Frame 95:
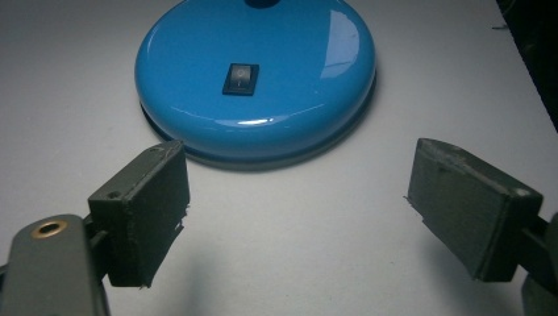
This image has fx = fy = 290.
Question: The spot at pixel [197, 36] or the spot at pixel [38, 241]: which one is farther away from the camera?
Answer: the spot at pixel [197, 36]

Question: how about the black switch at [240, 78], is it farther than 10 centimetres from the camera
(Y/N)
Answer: Y

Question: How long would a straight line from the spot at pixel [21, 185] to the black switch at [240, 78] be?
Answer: 12.2 centimetres

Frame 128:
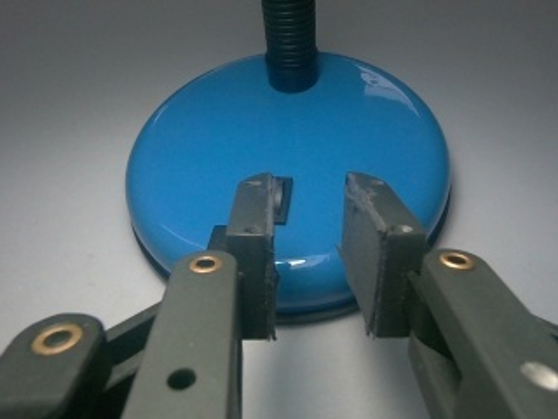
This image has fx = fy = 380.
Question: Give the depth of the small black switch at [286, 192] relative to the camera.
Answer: 14.0 centimetres

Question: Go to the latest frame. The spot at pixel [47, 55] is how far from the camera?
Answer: 26.0 centimetres

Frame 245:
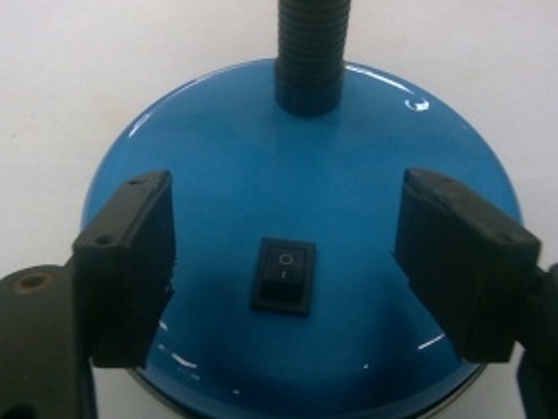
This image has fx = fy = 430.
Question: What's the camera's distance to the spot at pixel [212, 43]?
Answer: 21.8 centimetres

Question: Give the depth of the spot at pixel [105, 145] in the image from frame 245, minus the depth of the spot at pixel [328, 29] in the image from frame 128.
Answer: -8.1 centimetres

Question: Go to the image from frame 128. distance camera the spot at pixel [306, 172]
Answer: 14.6 centimetres

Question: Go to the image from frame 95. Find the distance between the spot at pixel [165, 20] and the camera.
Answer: 17.0 centimetres

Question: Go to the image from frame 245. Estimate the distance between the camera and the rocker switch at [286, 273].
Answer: 11.0 centimetres

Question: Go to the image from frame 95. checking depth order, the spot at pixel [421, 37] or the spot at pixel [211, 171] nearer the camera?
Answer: the spot at pixel [211, 171]

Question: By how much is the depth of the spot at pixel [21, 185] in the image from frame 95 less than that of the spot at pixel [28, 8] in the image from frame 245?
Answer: 9.2 centimetres

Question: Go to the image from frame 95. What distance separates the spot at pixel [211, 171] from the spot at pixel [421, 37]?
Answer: 16.4 centimetres

